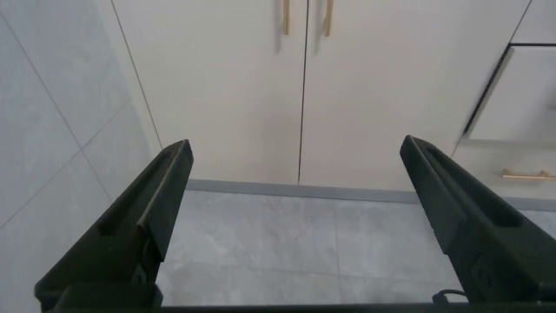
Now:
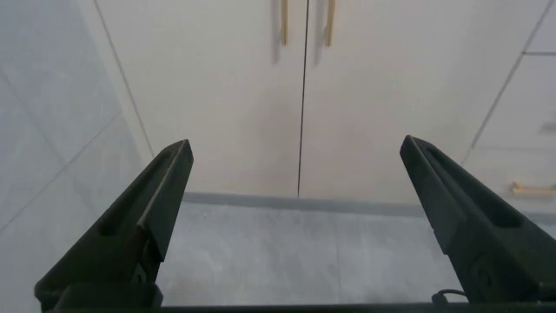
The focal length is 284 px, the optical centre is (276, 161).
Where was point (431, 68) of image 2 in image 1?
[424, 57]
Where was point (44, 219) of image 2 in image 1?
[62, 197]
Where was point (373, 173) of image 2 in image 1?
[370, 160]
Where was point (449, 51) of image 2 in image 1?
[441, 42]
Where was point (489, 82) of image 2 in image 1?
[479, 71]
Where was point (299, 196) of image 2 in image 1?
[299, 183]
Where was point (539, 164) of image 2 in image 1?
[528, 152]
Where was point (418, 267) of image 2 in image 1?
[413, 251]
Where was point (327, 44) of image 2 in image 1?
[327, 35]
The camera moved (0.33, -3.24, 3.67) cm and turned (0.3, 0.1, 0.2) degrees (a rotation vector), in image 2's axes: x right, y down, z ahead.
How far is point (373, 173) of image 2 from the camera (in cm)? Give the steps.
In image 1: (370, 160)
Lens distortion: small
Without the rotation = (370, 160) rotated by (-0.3, -0.1, -0.2) degrees = (369, 161)
Disparity in y = 161 - 173 = -12 px
Pixels from centre = 161 - 161 = 0 px
Depth = (focal length × move down - pixels from centre × move ahead) / disparity = (284 × (-3.24) - 0 × 3.67) / (-12) = (-920.16 - 0) / (-12) = -920.16 / (-12) = 76.7 cm
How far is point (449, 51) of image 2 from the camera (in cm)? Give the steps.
In image 1: (441, 42)
Lens distortion: small
Without the rotation = (441, 42) rotated by (-0.3, -0.1, -0.2) degrees = (440, 43)
Disparity in x = 440 - 449 = -9 px, too small to triangulate
Depth ≈ 54.6 cm
